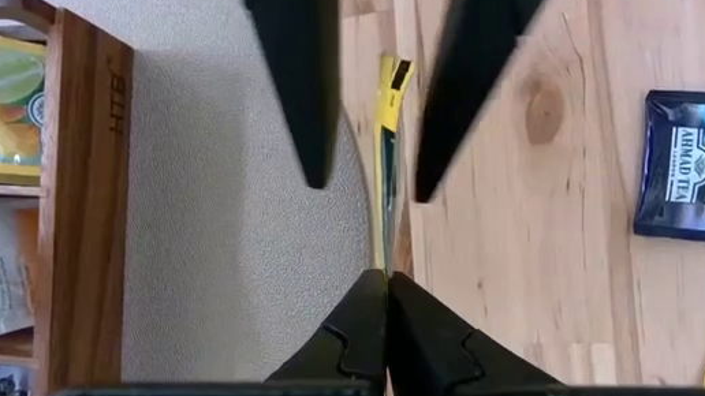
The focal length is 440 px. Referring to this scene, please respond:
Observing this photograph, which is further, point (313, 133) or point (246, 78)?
point (246, 78)

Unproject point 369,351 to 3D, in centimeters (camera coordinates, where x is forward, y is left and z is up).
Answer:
(6.5, -0.3, -2.3)

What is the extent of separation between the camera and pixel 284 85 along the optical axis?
7.8cm

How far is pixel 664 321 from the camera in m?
0.19

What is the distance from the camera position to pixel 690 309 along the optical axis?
18.9cm

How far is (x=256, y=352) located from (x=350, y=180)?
3.96 inches

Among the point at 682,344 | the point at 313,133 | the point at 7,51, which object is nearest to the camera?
the point at 313,133

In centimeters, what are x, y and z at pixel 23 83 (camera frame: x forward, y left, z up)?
(21.2, 15.7, 5.5)

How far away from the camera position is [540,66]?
0.677 feet

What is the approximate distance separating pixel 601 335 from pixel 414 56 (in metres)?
0.15

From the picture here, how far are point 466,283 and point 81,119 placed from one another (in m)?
0.20

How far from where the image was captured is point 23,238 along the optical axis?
214 millimetres

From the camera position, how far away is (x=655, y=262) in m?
0.19

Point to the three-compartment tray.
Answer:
(84, 215)

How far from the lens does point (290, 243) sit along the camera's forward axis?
22.3cm

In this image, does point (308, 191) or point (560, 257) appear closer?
point (560, 257)

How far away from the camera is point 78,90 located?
20.6 centimetres

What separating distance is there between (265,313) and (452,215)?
0.348ft
